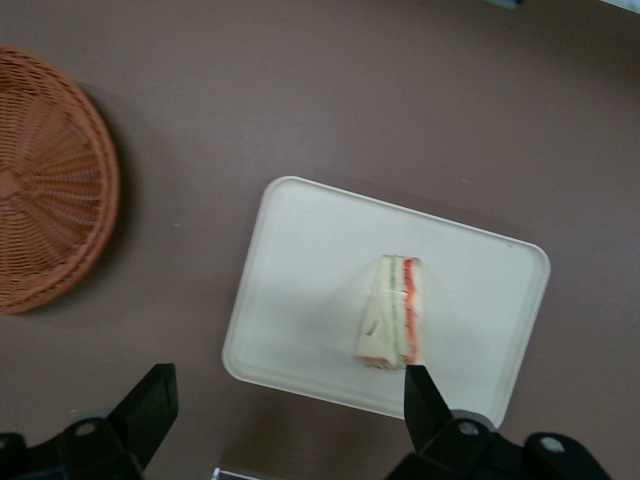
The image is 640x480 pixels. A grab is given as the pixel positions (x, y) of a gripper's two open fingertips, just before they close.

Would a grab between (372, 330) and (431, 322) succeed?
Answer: Yes

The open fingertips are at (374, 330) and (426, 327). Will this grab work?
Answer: Yes

